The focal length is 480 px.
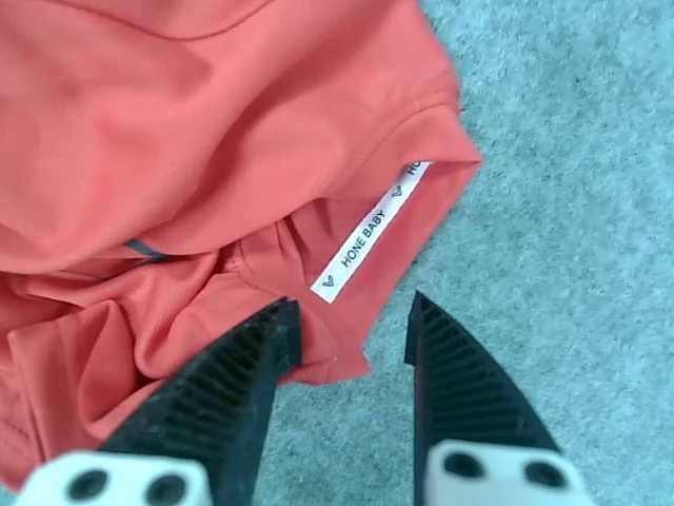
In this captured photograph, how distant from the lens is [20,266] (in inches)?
5.11

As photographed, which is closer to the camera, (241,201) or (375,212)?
(241,201)

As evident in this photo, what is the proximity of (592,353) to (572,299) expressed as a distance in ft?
0.111

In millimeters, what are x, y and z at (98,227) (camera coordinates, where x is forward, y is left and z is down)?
(132, 64, -5)

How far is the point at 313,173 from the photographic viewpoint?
0.466 ft

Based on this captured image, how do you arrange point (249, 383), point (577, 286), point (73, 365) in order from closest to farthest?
point (249, 383) → point (73, 365) → point (577, 286)

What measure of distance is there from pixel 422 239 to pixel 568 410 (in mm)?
135

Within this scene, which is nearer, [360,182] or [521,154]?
[360,182]

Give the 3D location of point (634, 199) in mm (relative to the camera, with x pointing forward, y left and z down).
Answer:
(224, -141, -22)

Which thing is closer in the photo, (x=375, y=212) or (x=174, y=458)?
(x=174, y=458)

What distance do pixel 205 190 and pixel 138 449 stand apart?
0.271 feet

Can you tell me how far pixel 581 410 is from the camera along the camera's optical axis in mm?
247

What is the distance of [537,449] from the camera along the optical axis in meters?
0.080

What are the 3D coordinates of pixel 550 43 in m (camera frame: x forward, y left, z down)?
(0.196, -0.089, -0.083)

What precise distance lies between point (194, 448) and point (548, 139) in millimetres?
188

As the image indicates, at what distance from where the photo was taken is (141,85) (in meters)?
0.132

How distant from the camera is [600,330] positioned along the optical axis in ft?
0.778

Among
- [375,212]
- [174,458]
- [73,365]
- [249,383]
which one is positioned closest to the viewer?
[174,458]

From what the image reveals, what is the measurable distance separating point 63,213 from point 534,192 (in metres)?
0.181

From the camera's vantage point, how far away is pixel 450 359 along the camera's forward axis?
4.14 inches

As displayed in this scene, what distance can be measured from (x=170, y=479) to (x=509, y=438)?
56 millimetres

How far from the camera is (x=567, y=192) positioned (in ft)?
0.704

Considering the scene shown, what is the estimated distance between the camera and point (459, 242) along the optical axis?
0.206 metres
